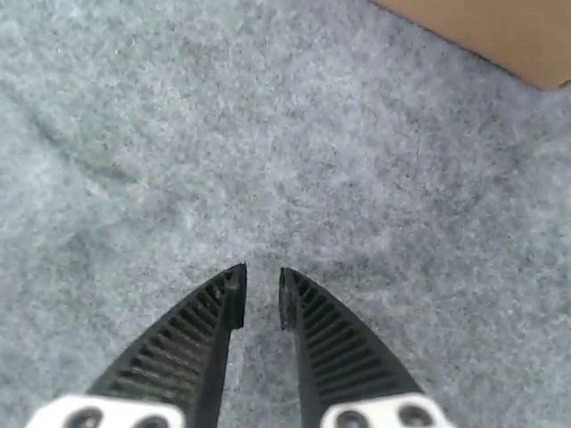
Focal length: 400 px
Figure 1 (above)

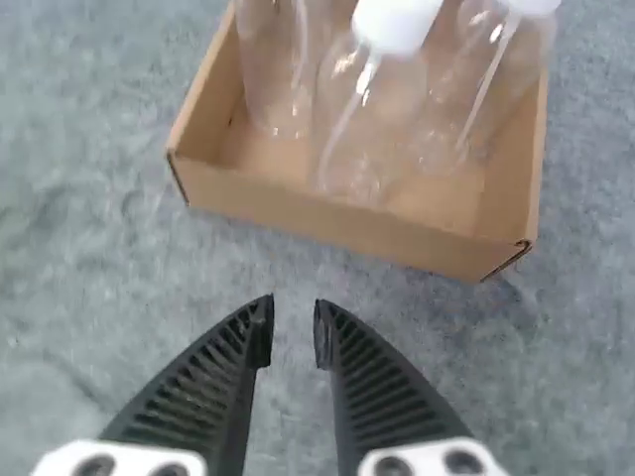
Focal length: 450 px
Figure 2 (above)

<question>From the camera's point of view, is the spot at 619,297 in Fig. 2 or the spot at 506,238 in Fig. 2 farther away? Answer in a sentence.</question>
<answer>Measured from the camera, the farther of the spot at 506,238 in Fig. 2 and the spot at 619,297 in Fig. 2 is the spot at 619,297 in Fig. 2.</answer>
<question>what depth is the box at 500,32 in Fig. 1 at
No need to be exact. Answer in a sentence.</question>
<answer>The camera is separated from the box at 500,32 in Fig. 1 by 14 centimetres.</answer>
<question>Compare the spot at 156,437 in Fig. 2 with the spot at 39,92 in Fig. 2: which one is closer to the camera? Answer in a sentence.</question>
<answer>Measured from the camera, the closer of the spot at 156,437 in Fig. 2 and the spot at 39,92 in Fig. 2 is the spot at 156,437 in Fig. 2.</answer>
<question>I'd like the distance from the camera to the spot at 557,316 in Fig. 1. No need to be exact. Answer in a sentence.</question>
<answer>The distance between the lens and the spot at 557,316 in Fig. 1 is 15 centimetres.</answer>
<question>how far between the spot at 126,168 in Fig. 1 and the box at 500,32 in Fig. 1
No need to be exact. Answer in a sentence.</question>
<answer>Measured in 3D, the distance from the spot at 126,168 in Fig. 1 to the box at 500,32 in Fig. 1 is 14 centimetres.</answer>
